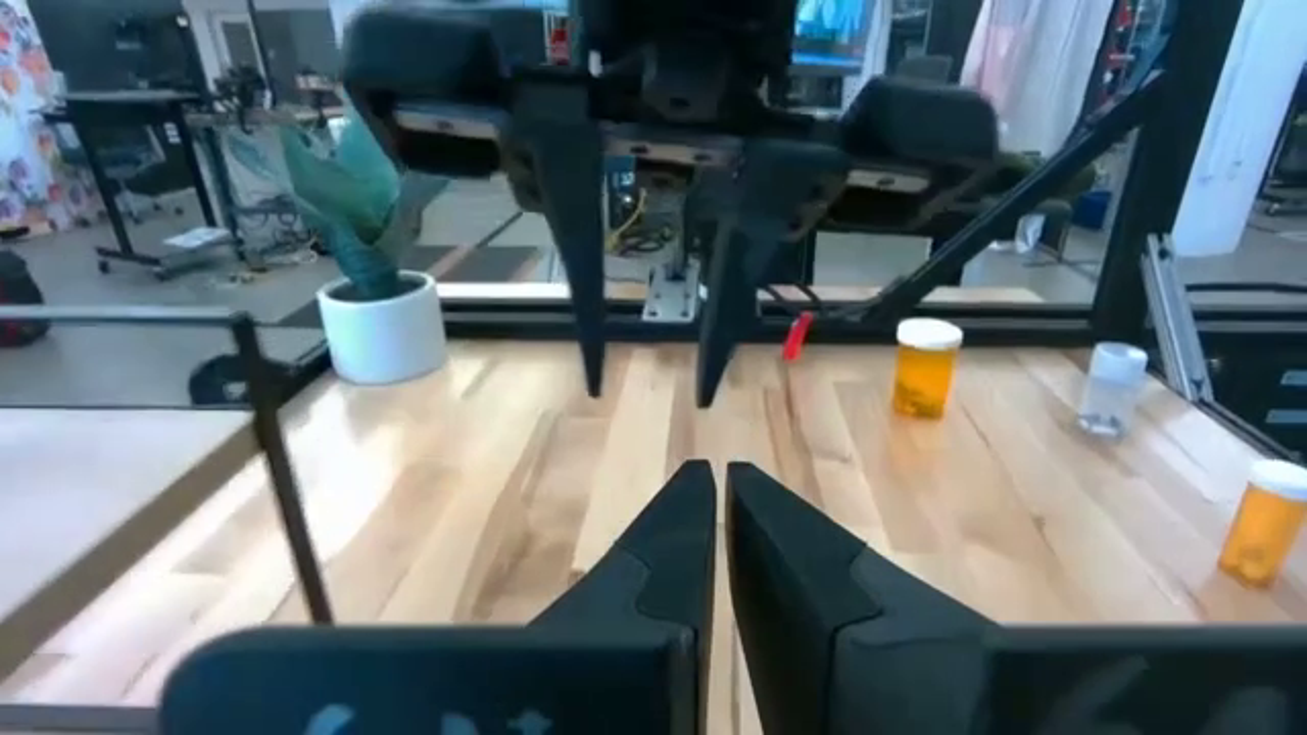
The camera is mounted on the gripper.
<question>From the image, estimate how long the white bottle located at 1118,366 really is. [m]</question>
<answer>Roughly 0.068 metres at its longest.</answer>
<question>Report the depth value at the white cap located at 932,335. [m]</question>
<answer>Looks like 0.483 metres.</answer>
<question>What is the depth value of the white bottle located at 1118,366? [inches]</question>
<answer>It's about 18.0 inches away.</answer>
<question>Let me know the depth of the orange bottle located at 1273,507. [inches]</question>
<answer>The camera is 12.6 inches from the orange bottle located at 1273,507.</answer>
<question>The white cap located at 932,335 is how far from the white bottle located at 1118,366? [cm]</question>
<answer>Straight line: 12.5 centimetres.</answer>
